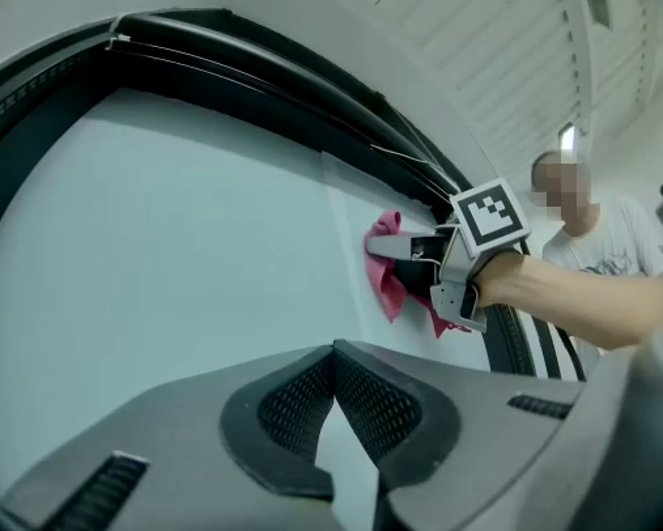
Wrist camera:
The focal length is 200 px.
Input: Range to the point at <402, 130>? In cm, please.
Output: Around 76.9 cm
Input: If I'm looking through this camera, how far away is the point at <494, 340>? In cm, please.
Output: Around 39.5 cm
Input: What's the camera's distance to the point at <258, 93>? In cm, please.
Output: Around 21.7 cm
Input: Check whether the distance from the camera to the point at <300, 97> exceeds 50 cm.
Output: No
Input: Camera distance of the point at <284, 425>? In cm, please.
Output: Around 6.9 cm
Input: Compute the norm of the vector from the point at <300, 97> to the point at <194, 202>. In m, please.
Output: Around 0.224 m
